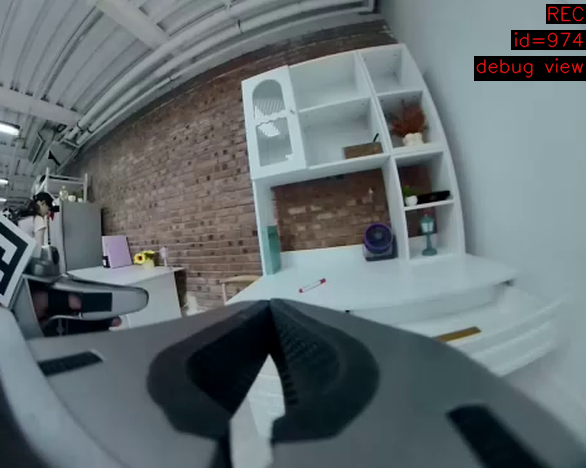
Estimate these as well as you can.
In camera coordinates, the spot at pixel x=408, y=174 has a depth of 1.02 m.
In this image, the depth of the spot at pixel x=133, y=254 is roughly 1.59 m.
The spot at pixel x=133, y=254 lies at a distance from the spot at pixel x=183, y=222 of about 0.83 m.
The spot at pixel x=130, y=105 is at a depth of 1.30 m.
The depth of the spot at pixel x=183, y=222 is 1.42 m.
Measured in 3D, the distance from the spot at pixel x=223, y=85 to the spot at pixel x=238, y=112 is 0.36 m.
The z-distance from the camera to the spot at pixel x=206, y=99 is 1.29 m.
